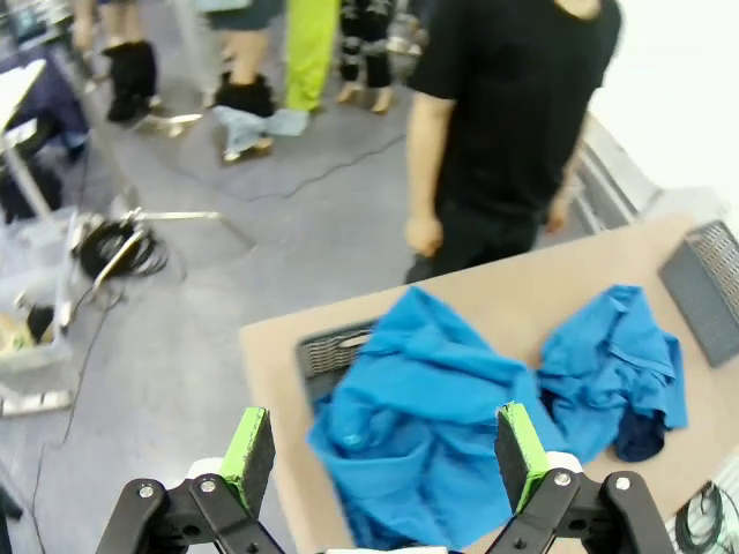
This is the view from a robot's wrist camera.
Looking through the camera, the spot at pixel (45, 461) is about 115 cm away.
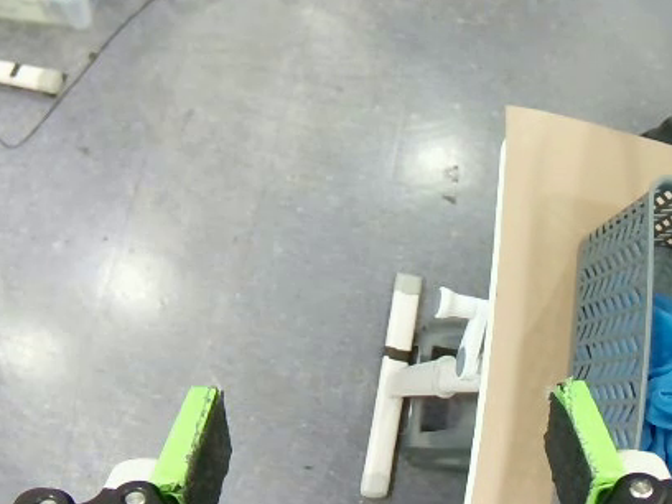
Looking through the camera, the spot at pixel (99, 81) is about 140 cm away.
